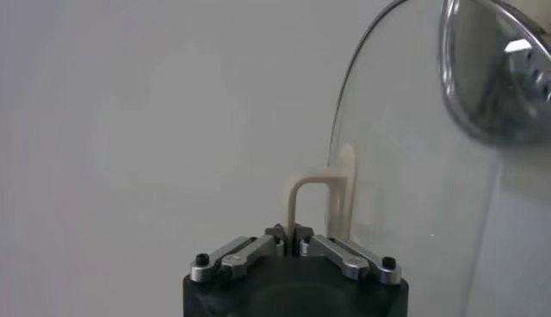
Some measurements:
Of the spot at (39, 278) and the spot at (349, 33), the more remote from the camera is the spot at (39, 278).
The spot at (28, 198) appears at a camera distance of 60.5 cm.
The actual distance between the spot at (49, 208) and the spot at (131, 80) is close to 34.0 cm.
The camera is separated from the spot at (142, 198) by 58.6 cm.
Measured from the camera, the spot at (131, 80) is 54.0 cm away.
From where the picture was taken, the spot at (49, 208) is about 60.5 cm away.
